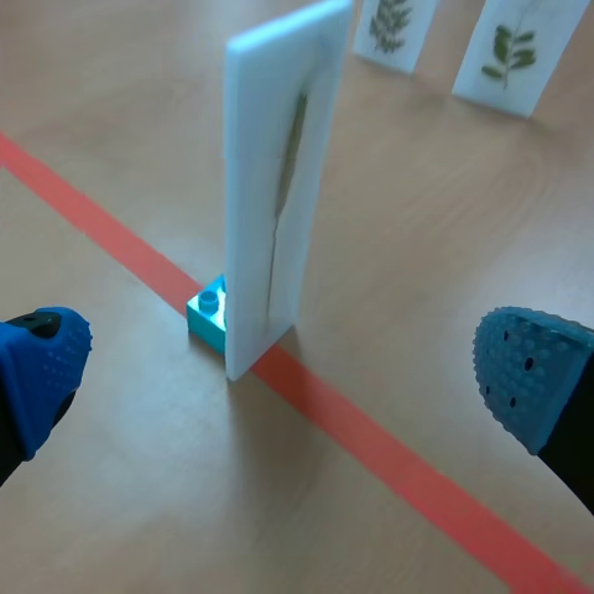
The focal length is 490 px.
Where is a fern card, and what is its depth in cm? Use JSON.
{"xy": [521, 36], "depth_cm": 33.5}
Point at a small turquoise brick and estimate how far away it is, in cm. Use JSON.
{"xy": [206, 306], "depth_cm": 22.3}
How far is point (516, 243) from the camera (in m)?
0.284
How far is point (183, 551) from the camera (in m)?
0.179
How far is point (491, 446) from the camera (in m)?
0.209
